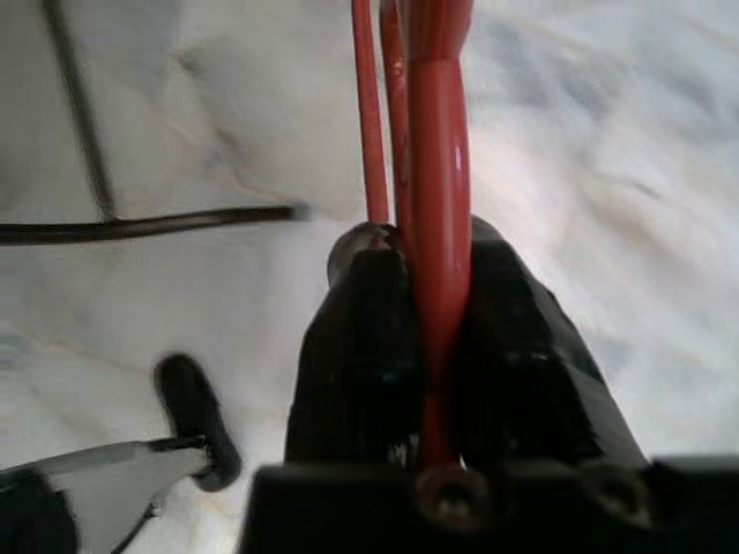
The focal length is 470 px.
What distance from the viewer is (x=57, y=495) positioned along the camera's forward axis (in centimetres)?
31.8

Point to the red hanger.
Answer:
(438, 174)

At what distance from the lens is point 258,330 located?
0.631 meters

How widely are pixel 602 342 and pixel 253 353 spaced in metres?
0.463

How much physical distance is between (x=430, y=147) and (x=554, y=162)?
2.025 ft

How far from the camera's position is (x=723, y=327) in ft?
1.965

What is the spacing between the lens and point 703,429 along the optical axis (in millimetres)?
603

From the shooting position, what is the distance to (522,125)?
61.8 cm

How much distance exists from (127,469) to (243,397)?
247mm

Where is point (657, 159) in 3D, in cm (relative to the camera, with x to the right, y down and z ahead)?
(37.8, -14.4, 60.6)

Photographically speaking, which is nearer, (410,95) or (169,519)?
(410,95)

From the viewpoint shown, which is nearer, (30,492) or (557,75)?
(30,492)

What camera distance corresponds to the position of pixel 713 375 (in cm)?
60.1

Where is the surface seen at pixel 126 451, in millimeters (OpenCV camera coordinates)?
(-208, 156, 401)

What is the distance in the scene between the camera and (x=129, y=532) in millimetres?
371

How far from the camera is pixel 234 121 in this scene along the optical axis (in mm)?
640

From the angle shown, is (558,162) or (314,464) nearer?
(314,464)

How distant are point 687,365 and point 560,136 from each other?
340 millimetres
